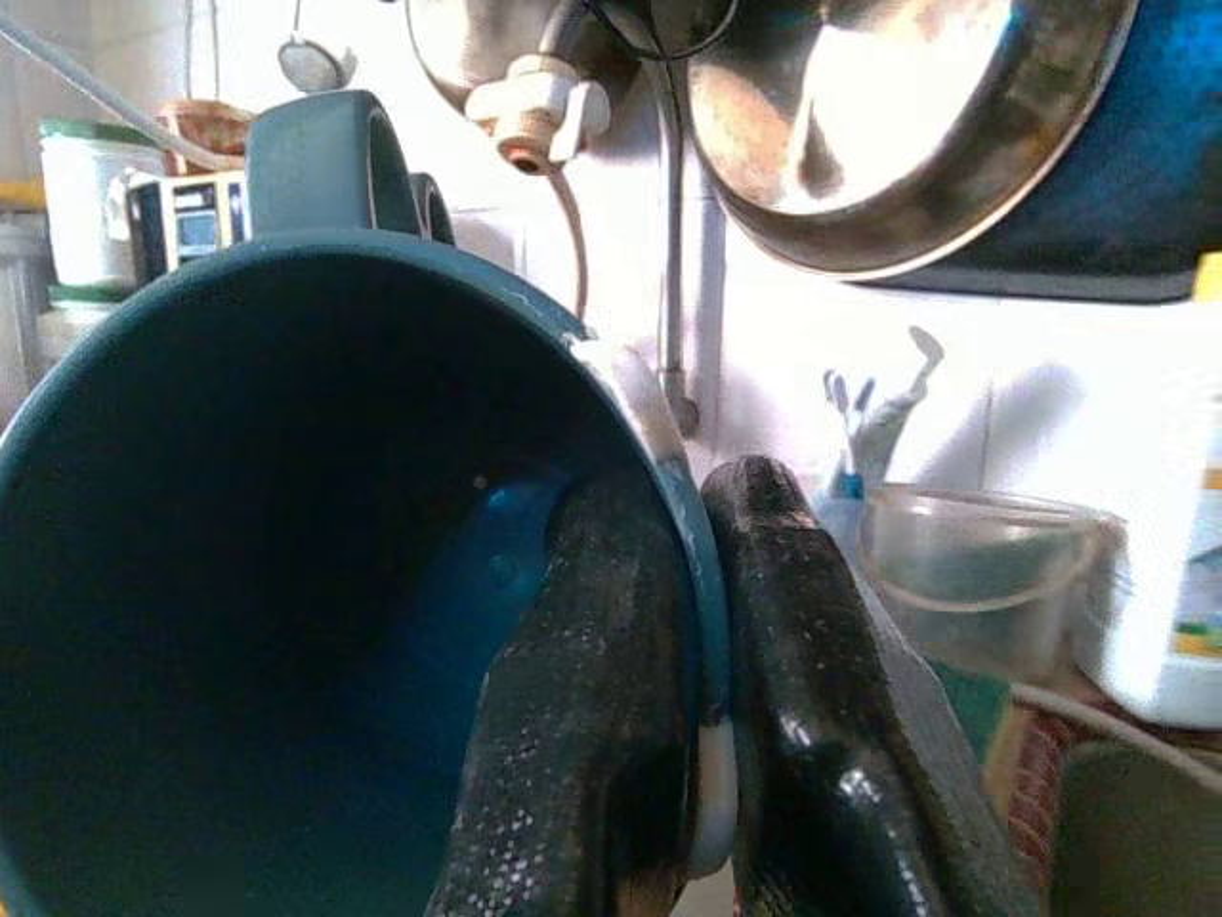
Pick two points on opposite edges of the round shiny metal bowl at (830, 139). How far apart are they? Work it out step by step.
Real size ~ 21.8 cm
Opposite edges: (695, 139), (1072, 139)
Apparent size = 1072 - 695 = 377 px
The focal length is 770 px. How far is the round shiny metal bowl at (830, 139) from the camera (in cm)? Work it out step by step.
Depth = focal length * real size / apparent size = 770 * 21.8 / 377 = 44.5 cm
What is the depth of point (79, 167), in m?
0.72
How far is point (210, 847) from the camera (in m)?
0.10
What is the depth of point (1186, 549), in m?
0.35
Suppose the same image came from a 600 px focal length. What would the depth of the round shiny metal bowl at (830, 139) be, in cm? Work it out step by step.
Depth = focal length * real size / apparent size = 600 * 21.8 / 377 = 34.7 cm
